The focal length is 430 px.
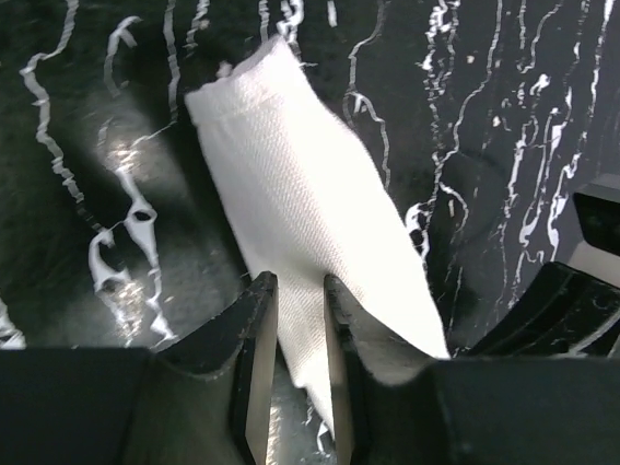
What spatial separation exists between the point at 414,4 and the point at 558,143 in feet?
0.60

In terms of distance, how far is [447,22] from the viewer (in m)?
0.23

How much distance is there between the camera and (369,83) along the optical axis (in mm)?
211

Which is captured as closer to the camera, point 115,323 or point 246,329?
point 246,329

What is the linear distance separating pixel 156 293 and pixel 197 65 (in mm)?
93

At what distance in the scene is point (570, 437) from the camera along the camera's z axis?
0.102 ft

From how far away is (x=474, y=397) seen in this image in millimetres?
33

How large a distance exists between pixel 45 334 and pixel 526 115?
30.7 cm

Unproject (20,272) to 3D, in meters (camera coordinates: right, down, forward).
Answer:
(-0.100, 0.014, 0.146)

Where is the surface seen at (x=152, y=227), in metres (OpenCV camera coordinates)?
(-0.062, -0.002, 0.168)

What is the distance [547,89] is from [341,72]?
185mm

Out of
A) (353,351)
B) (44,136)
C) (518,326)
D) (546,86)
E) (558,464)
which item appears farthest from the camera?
(546,86)

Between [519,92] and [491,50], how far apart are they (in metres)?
0.04

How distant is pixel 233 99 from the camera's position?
0.15 metres

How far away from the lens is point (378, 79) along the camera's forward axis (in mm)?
214

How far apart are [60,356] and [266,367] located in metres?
0.07

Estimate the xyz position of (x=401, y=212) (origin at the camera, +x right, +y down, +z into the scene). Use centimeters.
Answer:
(5.3, -1.1, 24.6)

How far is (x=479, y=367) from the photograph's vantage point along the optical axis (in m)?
0.04

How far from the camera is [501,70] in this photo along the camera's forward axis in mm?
266

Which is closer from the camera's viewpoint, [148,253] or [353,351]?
[353,351]

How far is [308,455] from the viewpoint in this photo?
0.25m

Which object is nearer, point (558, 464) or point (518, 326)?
point (558, 464)

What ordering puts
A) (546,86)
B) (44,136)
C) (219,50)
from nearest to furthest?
(44,136), (219,50), (546,86)
